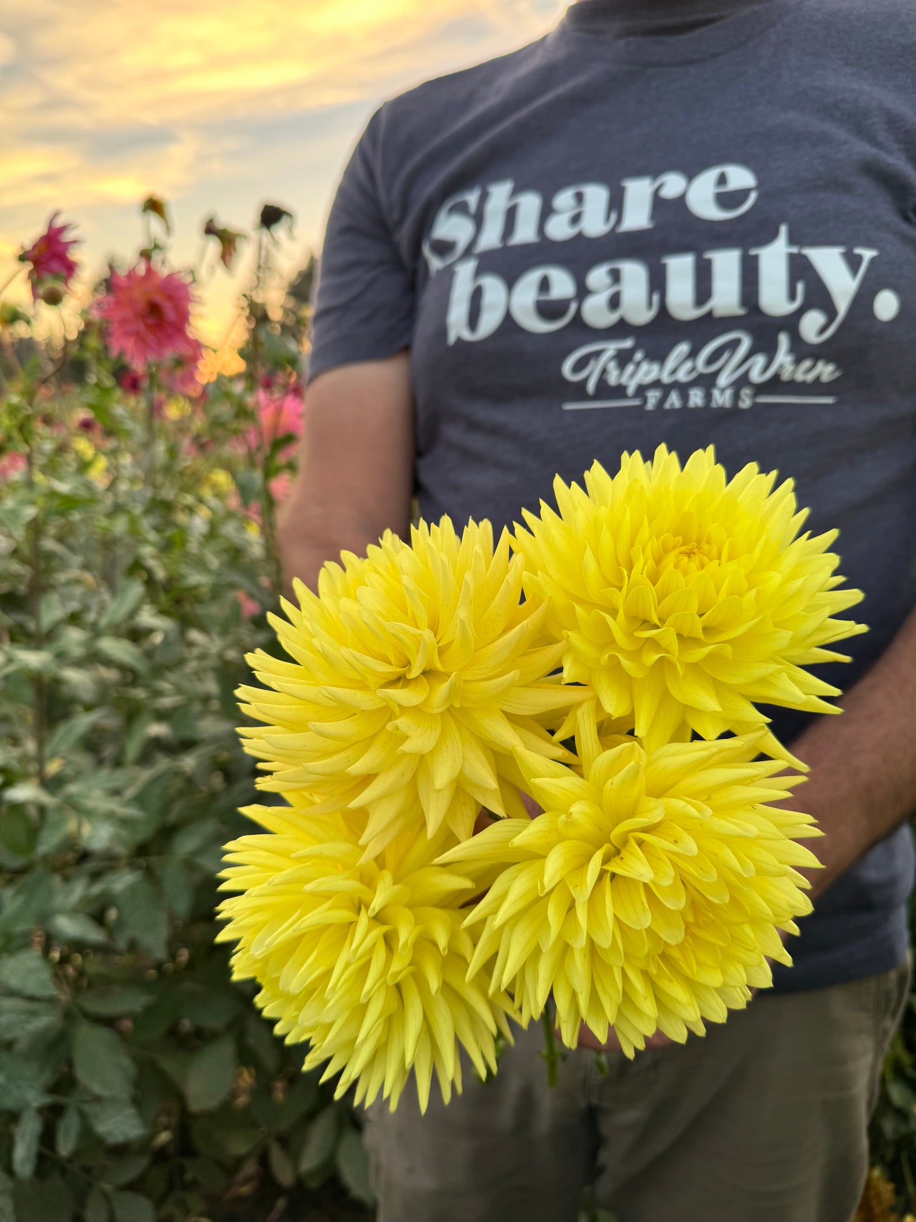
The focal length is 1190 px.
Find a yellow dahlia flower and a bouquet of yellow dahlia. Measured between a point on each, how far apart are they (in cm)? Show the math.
Yellow dahlia flower: at (641, 885), depth: about 60.5 cm
Bouquet of yellow dahlia: at (553, 730), depth: about 65.5 cm
Offset across the image: about 8.4 cm
Depth offset = 65.5 - 60.5 = 5.0 cm
Total distance = sqrt(offset across the image^2 + depth offset^2) = sqrt(8.4^2 + 5.0^2) = 9.8 cm
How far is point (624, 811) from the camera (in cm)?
61.0
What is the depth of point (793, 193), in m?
0.976
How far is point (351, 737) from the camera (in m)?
0.603
